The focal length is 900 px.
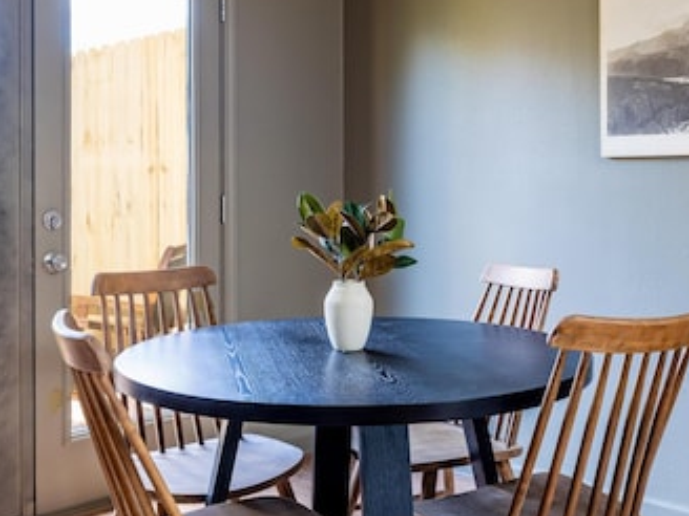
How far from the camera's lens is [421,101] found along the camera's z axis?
360 centimetres

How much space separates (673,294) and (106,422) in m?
2.00

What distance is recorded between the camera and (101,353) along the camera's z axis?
1463 mm

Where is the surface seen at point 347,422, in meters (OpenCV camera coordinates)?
(0.01, 0.28, 1.56)

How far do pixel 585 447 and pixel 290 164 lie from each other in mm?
2335

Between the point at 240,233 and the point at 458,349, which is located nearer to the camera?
the point at 458,349

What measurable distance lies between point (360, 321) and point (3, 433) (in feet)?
4.91

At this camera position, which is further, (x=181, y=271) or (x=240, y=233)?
(x=240, y=233)

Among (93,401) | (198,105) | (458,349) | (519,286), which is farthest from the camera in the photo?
(198,105)

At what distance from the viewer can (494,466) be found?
2.19 meters

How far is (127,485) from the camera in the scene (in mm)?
1499

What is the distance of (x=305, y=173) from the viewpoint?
3808 mm

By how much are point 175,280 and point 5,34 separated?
99 cm

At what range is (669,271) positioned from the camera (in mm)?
2881

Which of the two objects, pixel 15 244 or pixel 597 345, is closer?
pixel 597 345

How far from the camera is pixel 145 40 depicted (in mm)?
3268

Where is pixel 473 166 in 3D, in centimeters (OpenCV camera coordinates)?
(50, -35, 343)

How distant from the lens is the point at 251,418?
1557 millimetres

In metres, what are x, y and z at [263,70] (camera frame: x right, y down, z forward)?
(-0.33, -0.76, 3.62)

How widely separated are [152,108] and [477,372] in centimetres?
195

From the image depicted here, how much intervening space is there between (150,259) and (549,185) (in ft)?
4.85

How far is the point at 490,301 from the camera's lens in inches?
122

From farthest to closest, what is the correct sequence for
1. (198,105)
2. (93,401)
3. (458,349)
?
(198,105), (458,349), (93,401)
